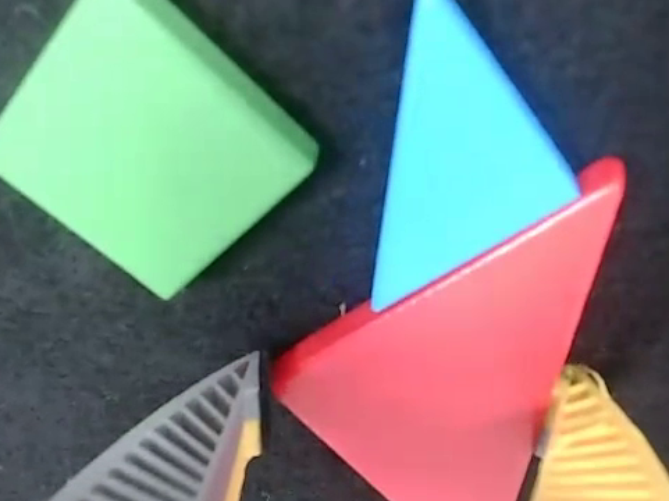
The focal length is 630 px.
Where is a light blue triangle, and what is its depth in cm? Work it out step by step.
Pixel: (461, 145)
Endpoints: (394, 138), (567, 163)
Span in pixels = √((567 − 394)² + (163 − 138)²) = 175 px
Physical span ≈ 2.2 cm
Distance = focal length × physical span / span in pixels = 630 × 2.2 / 175 = 7.9 cm
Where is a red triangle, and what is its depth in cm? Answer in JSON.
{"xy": [441, 352], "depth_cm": 10.0}
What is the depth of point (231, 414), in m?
0.102
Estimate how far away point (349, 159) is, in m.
0.090
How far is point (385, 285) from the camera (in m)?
0.094
